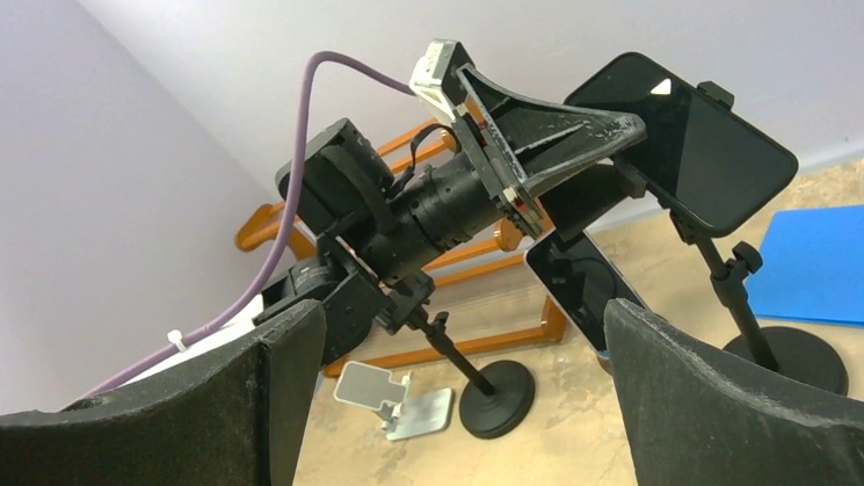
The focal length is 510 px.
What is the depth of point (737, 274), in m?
0.402
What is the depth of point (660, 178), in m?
0.327
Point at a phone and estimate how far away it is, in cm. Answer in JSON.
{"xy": [714, 167], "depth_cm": 31.7}
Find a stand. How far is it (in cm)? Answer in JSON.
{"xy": [499, 391], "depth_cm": 65.6}
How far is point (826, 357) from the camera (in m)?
0.445
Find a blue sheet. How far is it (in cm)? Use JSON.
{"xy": [855, 271], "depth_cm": 49.3}
